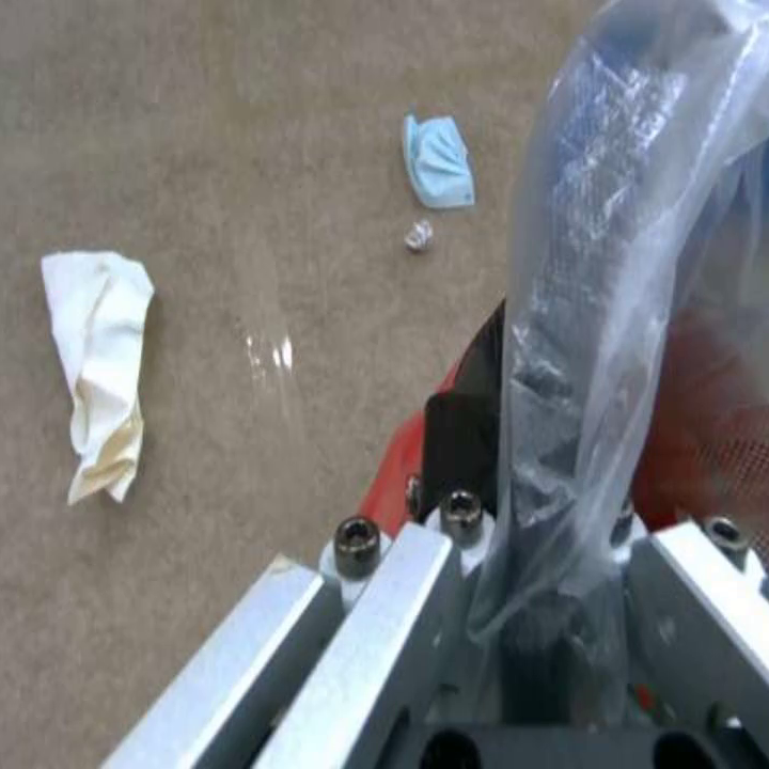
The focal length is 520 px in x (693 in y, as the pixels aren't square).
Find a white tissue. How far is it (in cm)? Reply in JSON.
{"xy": [97, 289], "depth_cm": 48.6}
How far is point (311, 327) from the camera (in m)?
0.547
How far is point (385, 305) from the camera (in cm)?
57.0
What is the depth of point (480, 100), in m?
0.748
